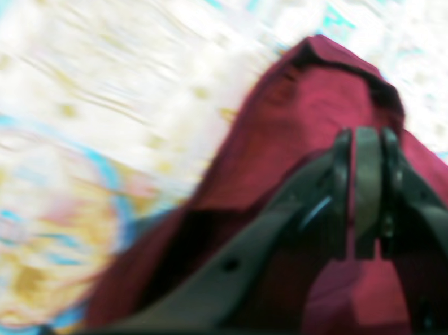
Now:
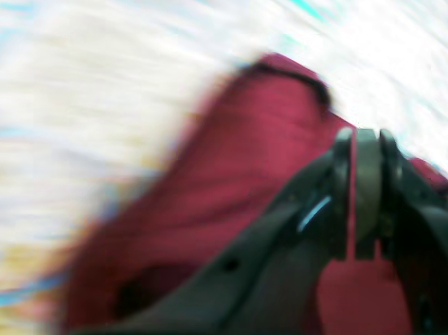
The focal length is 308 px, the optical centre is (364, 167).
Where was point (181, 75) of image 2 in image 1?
[210, 60]
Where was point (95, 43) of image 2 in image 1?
[104, 11]
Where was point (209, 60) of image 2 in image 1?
[245, 41]
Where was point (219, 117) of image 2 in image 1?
[253, 116]
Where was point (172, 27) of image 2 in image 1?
out of view
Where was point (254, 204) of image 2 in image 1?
hidden
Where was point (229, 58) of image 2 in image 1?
[269, 41]
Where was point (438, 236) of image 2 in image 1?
on the gripper
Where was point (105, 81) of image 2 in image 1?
[115, 62]
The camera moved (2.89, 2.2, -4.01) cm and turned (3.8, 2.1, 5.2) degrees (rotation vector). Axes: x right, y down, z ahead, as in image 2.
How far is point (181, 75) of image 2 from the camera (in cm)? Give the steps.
In image 1: (210, 60)
Lens distortion: small
Without the rotation = (210, 60) rotated by (-3.8, -2.1, -5.2) degrees = (191, 95)
Disparity in y = 95 - 75 = 20 px
Pixels from centre = 95 - 167 = -72 px
Depth = (focal length * move down - pixels from centre * move ahead) / disparity = (308 * 2.2 - (-72) * (-4.01)) / 20 = (677.6 - 288.72) / 20 = 388.88 / 20 = 19.4 cm
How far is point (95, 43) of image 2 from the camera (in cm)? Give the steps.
In image 1: (104, 11)
Lens distortion: too large to triangulate
Estimated depth: about 17.2 cm
